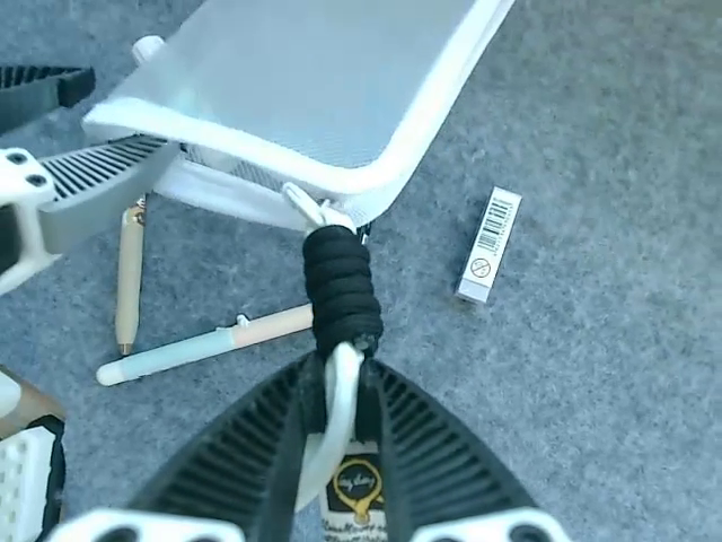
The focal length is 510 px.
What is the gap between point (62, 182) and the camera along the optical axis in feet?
0.545

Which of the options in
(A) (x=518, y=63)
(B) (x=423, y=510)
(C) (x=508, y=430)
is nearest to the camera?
(B) (x=423, y=510)

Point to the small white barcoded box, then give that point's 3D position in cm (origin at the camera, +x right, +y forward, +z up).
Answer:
(487, 247), at (5.9, 26.3, 1.2)

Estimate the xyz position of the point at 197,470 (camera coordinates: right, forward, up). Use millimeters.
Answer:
(-30, 87, -34)

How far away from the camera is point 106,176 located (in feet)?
0.574

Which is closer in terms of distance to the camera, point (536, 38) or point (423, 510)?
point (423, 510)

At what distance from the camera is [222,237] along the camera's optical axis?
27.9cm

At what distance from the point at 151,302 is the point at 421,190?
0.521 ft

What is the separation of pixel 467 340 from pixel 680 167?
0.156 meters

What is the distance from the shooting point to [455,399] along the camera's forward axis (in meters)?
0.268

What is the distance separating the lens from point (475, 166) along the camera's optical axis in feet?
0.939

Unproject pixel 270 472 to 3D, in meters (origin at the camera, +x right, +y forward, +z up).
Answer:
(-0.018, 0.090, -0.035)

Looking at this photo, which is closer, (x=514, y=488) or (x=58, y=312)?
(x=514, y=488)

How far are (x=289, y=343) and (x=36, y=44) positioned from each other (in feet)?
0.754

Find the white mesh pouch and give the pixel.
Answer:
(306, 79)

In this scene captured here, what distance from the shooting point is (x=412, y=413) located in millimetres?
106

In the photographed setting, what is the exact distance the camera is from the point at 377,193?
16.9 centimetres

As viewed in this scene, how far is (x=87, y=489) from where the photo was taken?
0.259 metres

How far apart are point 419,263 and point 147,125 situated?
5.83 inches
